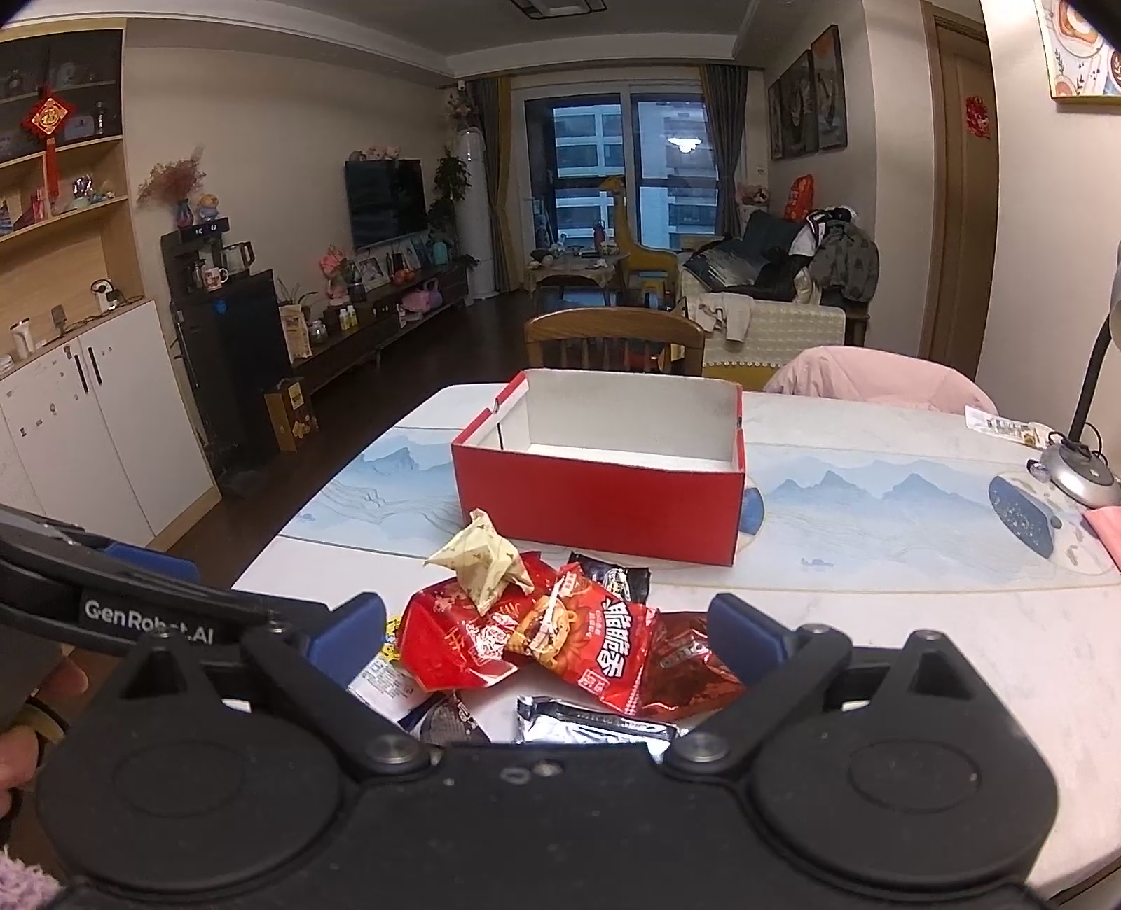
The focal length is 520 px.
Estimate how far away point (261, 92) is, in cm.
217.2
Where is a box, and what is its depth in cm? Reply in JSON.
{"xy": [636, 497], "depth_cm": 47.6}
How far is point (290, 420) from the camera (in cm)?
244.3
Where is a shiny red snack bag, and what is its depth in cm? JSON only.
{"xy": [686, 680], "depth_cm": 34.5}
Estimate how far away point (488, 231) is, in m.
4.805
